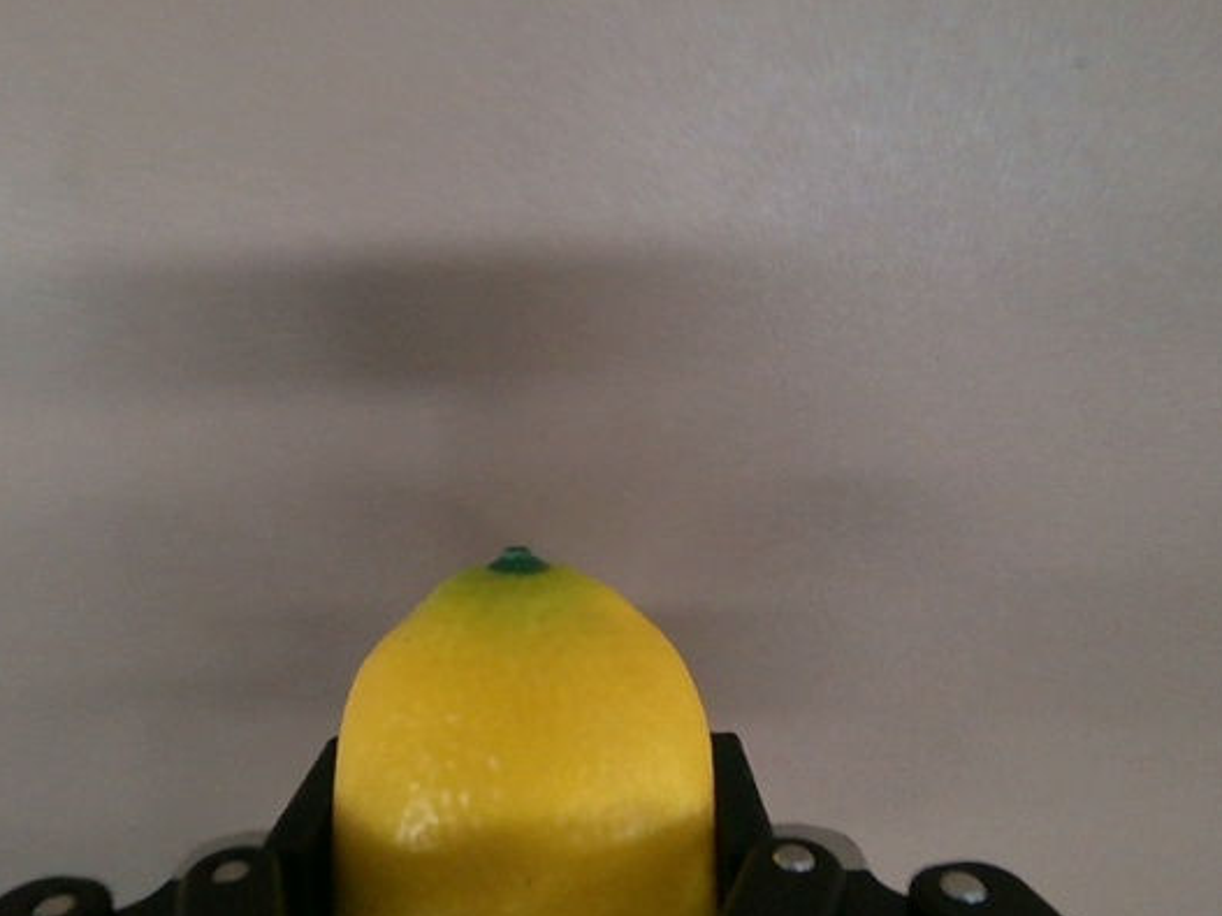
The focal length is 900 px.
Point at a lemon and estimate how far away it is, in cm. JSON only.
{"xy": [527, 787], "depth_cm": 11.6}
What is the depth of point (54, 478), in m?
0.201
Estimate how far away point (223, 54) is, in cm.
17.6
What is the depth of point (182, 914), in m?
0.104
